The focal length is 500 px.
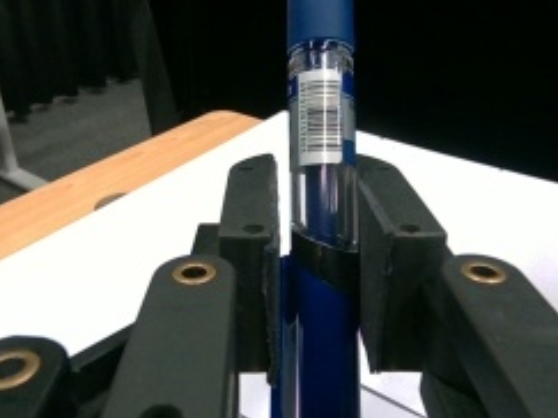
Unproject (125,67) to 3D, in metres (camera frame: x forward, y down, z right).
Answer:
(2.515, -0.711, -0.775)

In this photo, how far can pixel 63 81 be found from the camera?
2.23 meters

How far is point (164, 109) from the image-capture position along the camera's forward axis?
147.9 centimetres

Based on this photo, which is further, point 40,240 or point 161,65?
point 161,65

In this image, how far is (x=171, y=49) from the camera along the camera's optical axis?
136.0 cm

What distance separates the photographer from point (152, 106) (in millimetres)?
1526

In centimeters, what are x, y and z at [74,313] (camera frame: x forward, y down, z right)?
(29.5, 6.3, -12.2)

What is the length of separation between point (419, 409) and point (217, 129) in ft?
1.38

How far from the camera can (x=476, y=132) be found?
79.4 cm

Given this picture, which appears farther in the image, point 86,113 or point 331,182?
point 86,113

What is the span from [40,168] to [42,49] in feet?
2.14

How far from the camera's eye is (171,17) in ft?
4.32

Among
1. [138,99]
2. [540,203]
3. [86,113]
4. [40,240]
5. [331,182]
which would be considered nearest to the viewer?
[331,182]

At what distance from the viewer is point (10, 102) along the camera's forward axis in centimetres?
204.7

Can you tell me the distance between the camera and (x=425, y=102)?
2.734 ft

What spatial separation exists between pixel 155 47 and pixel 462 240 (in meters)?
1.24

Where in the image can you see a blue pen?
(320, 118)

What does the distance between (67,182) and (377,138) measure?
12.55 inches
